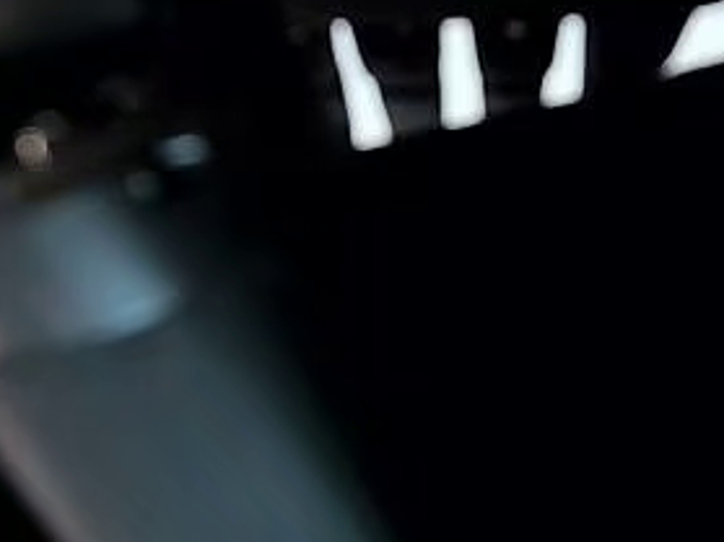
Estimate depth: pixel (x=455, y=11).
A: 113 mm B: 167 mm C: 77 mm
C
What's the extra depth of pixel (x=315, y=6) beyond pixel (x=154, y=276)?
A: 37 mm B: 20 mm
B
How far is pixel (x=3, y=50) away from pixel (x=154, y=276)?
18 mm
